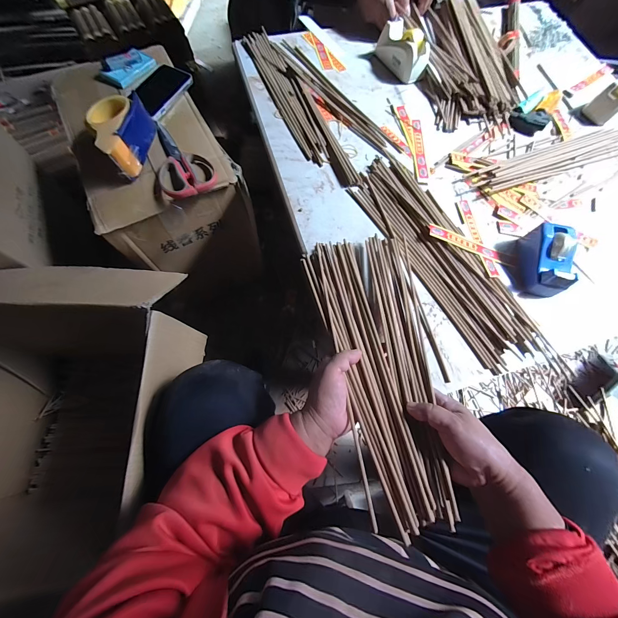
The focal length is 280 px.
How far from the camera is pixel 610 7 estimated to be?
1.243 metres

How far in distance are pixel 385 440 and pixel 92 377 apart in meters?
0.766

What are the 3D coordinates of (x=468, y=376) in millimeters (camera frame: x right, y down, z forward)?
(220, 93, 392)

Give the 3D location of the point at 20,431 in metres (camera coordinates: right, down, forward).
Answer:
(-0.634, 0.268, 0.623)

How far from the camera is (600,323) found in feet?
2.773

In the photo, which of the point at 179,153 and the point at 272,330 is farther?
the point at 272,330

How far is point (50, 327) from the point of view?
2.114 ft

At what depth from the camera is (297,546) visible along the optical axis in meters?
0.229

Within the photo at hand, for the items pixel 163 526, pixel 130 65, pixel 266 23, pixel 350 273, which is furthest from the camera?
pixel 266 23

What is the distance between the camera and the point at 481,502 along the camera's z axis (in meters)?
0.295

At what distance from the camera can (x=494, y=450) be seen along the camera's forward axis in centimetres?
28.0

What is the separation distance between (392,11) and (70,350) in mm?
1052

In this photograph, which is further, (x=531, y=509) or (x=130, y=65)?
(x=130, y=65)

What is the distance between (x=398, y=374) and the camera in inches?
13.78

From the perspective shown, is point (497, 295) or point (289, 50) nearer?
point (497, 295)

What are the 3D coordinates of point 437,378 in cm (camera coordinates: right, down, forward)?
(17.5, 9.5, 38.8)

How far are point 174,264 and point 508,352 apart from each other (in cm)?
65.6

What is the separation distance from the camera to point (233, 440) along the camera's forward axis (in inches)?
12.81

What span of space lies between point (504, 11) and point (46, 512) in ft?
5.115

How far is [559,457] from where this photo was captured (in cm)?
37.6

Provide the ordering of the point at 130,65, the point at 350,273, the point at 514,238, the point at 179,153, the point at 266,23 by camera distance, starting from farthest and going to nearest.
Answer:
the point at 266,23 → the point at 130,65 → the point at 179,153 → the point at 514,238 → the point at 350,273

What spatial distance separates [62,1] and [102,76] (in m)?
0.566

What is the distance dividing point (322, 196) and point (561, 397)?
2.131ft
